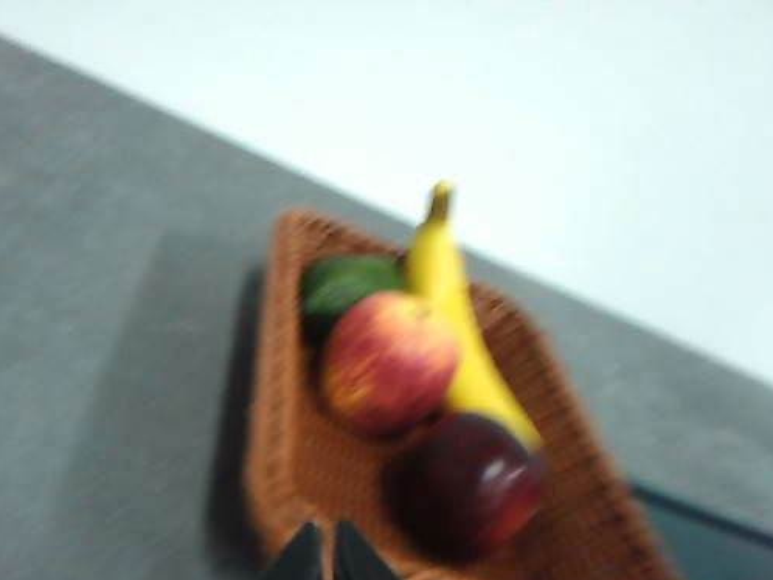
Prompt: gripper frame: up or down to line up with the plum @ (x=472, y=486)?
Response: Down.

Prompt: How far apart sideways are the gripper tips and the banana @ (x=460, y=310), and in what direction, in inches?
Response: Right by 3.1 in.

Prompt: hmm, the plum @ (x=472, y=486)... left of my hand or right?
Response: Right.

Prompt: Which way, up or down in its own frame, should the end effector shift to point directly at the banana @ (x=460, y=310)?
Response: Down.

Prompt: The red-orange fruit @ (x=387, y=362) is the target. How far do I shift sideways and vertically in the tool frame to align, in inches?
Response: Right by 1.1 in, then down by 1.7 in.

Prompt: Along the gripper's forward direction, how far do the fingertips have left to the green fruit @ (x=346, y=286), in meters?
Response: 0.287 m.

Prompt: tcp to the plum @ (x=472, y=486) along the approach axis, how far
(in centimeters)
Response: 15.7 cm.

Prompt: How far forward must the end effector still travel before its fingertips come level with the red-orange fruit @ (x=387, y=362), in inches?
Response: 8.5 in.

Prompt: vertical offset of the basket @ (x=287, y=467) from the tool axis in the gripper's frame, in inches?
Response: Down by 1.7 in.

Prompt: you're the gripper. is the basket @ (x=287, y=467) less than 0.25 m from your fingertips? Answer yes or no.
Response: Yes.

